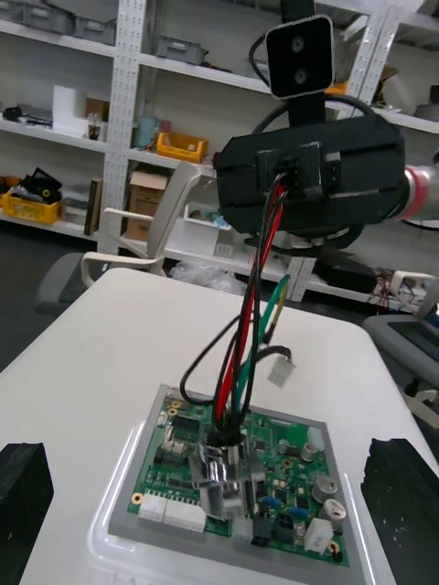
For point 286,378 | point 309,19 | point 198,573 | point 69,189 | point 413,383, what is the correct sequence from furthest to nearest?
point 69,189
point 413,383
point 286,378
point 198,573
point 309,19

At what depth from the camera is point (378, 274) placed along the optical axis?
9.138 feet

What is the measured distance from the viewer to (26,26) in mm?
2068

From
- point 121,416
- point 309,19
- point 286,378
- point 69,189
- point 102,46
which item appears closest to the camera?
point 309,19

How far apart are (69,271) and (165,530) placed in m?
1.37

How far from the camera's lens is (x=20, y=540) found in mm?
81

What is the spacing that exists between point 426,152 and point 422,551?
317.8 cm

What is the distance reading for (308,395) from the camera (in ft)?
2.21

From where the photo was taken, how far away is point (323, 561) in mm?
266

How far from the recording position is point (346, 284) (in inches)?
104.84

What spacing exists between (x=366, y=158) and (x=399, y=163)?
0.02m

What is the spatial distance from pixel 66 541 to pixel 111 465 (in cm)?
9.8

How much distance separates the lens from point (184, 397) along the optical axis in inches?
14.91

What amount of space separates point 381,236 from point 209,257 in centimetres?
138.1

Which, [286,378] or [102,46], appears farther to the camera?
[102,46]

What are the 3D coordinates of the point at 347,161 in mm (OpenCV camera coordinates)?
(80, -80, 218)

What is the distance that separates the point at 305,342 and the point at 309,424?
1.542 feet

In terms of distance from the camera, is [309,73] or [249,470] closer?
[309,73]

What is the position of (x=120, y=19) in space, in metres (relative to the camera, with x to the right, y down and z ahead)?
(-0.560, -1.585, 2.065)

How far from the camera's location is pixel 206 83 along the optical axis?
2535 millimetres

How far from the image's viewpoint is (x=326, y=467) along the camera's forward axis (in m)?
0.34

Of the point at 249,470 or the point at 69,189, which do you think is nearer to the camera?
the point at 249,470

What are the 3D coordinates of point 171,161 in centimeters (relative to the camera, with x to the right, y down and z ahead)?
(-30.3, -87.8, 241.7)
